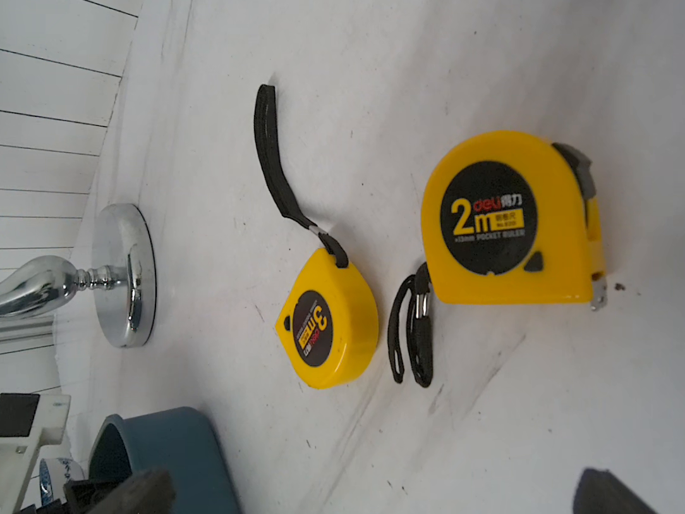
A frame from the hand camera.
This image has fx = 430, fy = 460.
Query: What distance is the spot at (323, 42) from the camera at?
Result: 23.3 cm.
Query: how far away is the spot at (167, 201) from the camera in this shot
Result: 40.8 cm.
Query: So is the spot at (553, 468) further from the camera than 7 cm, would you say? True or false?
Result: True.
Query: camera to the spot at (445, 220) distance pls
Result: 14.9 cm.
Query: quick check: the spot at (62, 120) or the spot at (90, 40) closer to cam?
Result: The spot at (90, 40).
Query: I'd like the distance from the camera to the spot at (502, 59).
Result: 15.6 cm.
